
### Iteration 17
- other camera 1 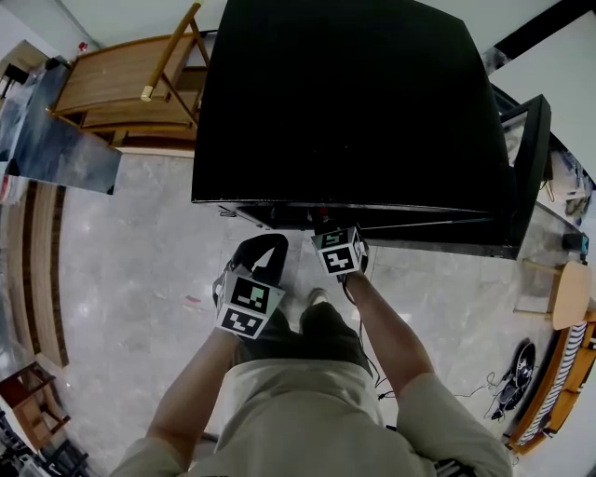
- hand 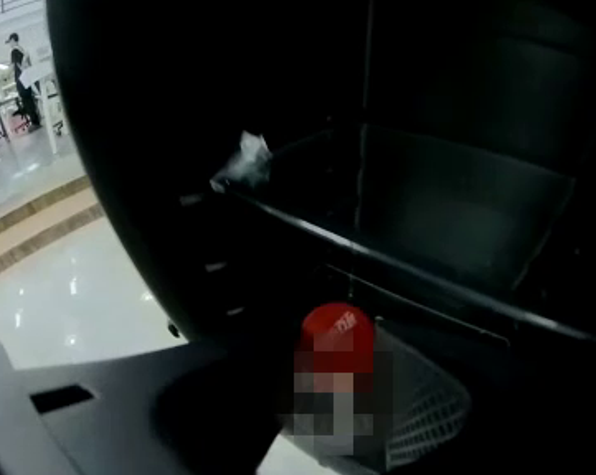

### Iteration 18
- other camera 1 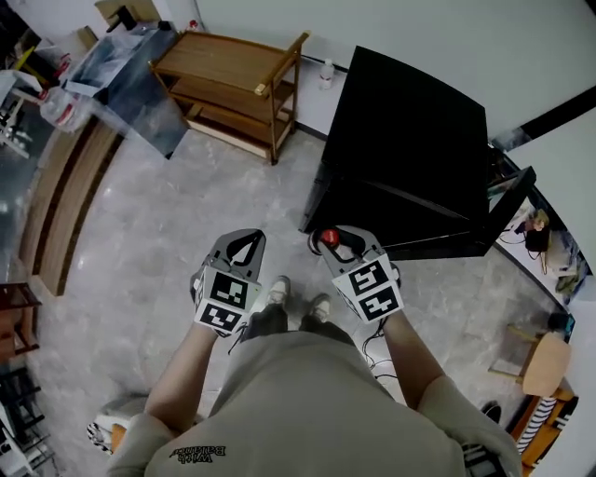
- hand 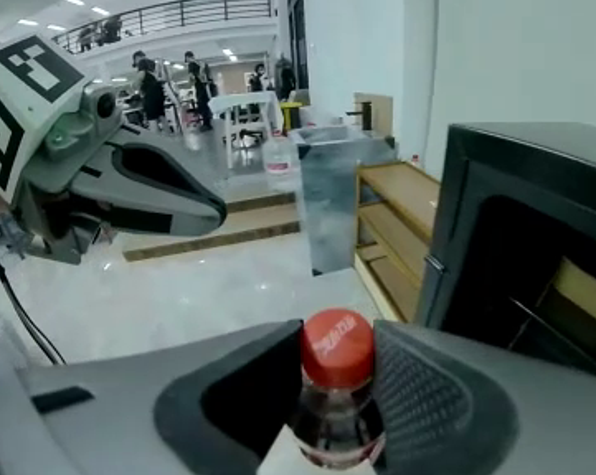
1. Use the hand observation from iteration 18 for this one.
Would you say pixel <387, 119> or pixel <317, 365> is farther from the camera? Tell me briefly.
Probably pixel <387, 119>.
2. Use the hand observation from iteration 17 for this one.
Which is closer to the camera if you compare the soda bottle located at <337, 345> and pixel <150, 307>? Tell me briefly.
The soda bottle located at <337, 345> sits closer.
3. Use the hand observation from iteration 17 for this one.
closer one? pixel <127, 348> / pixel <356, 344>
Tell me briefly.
Pixel <356, 344>, it seems.
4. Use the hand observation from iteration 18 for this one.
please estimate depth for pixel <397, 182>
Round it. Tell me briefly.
40 inches from the camera.
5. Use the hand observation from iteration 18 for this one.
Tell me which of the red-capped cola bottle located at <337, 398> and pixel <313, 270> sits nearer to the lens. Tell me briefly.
The red-capped cola bottle located at <337, 398>, I think.
